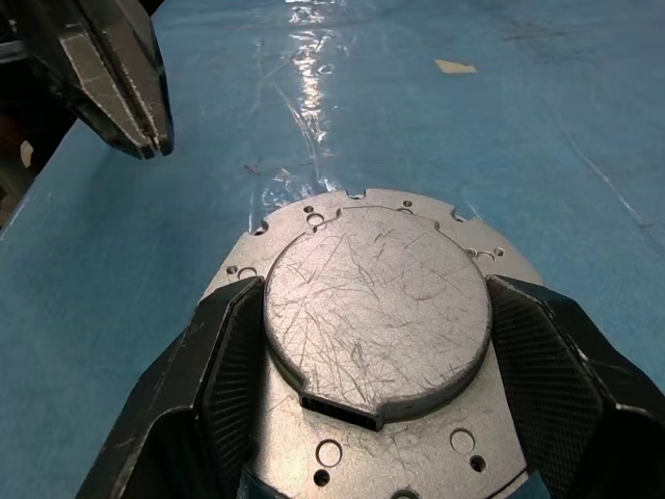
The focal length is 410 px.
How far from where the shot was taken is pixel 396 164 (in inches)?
8.82

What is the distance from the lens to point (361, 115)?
26.6cm

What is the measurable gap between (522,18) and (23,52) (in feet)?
1.379

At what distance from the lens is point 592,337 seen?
7.0 cm

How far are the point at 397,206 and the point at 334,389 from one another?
0.066 metres

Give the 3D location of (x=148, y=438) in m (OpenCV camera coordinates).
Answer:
(-0.025, 0.026, 0.056)

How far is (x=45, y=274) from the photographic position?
0.585ft

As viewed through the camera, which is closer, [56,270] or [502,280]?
[502,280]

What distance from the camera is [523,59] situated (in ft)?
1.039

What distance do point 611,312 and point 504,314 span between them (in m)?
0.088

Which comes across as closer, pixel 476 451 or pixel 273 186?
pixel 476 451

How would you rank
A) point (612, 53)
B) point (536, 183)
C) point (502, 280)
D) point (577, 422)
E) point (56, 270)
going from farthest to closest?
1. point (612, 53)
2. point (536, 183)
3. point (56, 270)
4. point (502, 280)
5. point (577, 422)

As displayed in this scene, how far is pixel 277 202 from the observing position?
0.205 metres

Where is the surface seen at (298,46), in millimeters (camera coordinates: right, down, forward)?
(-26, -183, 364)

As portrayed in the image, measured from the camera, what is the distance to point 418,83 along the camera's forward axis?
0.298 metres

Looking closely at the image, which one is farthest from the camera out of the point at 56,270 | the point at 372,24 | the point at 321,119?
the point at 372,24

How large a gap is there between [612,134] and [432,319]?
21.8 centimetres

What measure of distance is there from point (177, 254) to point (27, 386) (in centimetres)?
7.2

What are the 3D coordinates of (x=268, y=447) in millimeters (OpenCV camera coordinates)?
(-12, 39, 80)

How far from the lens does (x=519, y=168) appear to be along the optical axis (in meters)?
0.215

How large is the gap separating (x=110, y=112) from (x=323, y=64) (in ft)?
0.896

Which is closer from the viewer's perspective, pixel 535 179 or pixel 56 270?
pixel 56 270

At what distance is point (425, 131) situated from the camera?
0.248m
